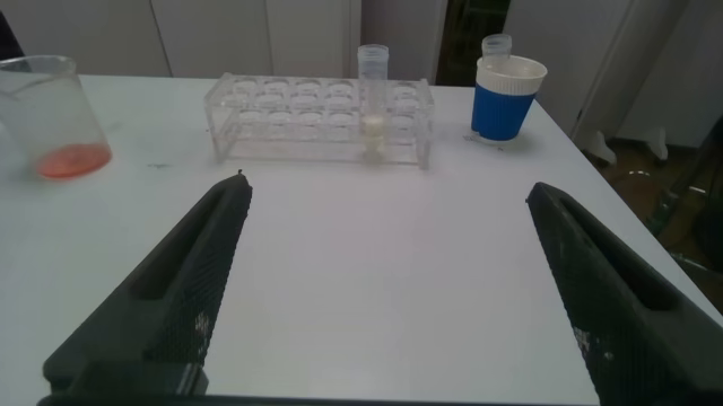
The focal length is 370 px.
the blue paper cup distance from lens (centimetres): 40
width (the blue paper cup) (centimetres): 6
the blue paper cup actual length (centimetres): 10
